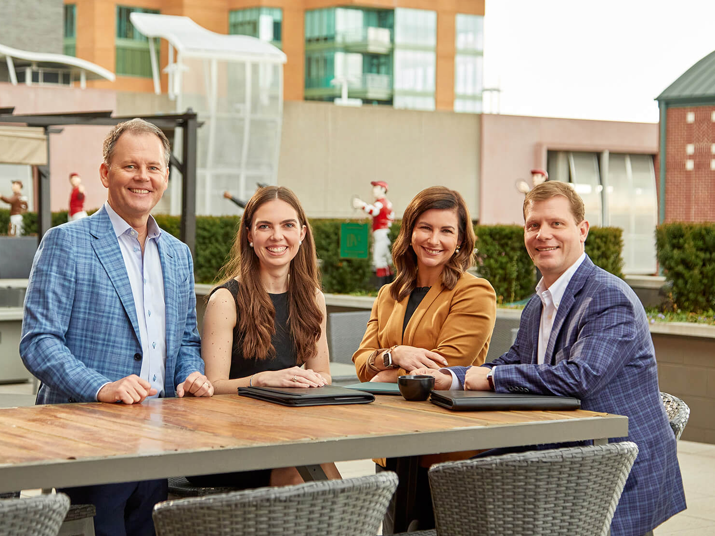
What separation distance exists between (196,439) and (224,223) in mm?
10886

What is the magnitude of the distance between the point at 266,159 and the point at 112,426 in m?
26.4

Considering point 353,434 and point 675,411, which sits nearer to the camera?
point 353,434

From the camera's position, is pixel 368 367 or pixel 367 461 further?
pixel 367 461

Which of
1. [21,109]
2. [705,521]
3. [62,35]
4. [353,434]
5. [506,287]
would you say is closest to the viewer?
[353,434]

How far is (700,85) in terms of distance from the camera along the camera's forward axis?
63.4 ft

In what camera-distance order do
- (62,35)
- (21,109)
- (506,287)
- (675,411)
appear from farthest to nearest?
(62,35) → (21,109) → (506,287) → (675,411)

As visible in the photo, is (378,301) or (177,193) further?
(177,193)

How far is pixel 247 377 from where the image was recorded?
3.66 metres

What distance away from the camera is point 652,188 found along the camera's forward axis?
36.5 m

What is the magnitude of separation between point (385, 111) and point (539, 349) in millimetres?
28606

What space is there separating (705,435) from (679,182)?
12.8m

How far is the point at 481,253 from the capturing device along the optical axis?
11899 millimetres

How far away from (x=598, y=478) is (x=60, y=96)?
2713 cm

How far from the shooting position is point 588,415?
315cm

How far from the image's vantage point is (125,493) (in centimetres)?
319

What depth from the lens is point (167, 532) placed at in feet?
7.41

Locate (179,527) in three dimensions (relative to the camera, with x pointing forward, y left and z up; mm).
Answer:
(2241, 377, -548)

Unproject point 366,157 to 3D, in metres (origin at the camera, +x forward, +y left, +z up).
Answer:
(31.70, -0.26, 3.30)

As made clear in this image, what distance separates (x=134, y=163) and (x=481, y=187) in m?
31.0

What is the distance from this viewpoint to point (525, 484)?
8.90 feet

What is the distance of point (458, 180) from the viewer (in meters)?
33.6

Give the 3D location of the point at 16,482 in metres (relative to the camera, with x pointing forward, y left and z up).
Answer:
(2.25, 0.73, -0.46)
